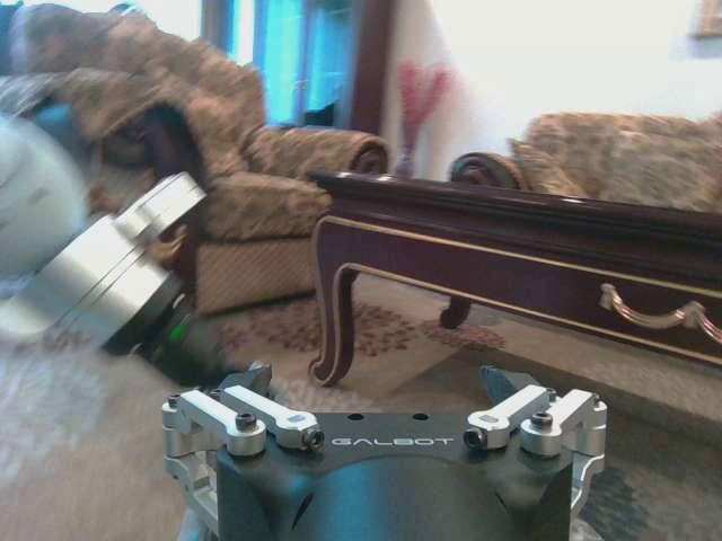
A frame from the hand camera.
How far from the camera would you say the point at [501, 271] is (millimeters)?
The distance from the camera to the point at [501, 271] is 783 mm.

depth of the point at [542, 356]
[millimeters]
The point at [542, 356] lies at roughly 1438 mm from the camera.

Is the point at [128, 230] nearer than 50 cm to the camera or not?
Yes

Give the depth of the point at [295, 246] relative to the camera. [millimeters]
The distance between the lens and the point at [295, 246] is 1598 mm.

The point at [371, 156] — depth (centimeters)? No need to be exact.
Seen from the camera, the point at [371, 156] lies at a depth of 181 cm.

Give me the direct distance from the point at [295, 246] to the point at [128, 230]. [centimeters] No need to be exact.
Straight-line distance, the point at [295, 246] to the point at [128, 230]: 131 cm.

